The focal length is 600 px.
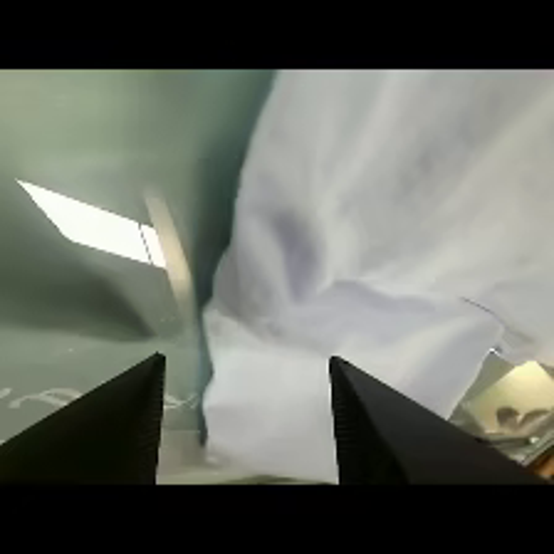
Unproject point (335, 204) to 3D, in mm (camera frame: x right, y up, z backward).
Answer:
(23, 25, -179)

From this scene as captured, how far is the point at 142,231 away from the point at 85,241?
0.01m

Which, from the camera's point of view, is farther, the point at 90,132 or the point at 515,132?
the point at 515,132

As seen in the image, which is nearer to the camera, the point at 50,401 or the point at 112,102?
the point at 112,102

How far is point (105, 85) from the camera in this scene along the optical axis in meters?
0.11

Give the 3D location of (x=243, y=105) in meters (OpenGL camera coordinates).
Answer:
(-0.003, 0.041, -0.134)

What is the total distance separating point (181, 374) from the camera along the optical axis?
208mm

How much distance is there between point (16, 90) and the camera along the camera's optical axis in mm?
107

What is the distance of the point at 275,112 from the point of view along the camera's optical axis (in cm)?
14.0

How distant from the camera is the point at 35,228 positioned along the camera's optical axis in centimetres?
13.1

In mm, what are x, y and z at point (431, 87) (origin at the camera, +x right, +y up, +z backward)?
(47, 54, -162)

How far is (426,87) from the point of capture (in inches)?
6.35

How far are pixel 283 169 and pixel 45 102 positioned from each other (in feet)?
0.21

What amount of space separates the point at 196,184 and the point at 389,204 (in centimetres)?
7.6

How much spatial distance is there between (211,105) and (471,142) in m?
0.10

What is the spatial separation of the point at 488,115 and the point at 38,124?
136 millimetres

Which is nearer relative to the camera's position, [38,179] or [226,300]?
[38,179]

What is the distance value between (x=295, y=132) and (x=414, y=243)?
93 millimetres

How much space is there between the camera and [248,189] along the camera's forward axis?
0.15 m

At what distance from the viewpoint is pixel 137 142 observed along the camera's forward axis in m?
0.13

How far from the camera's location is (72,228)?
5.36 inches
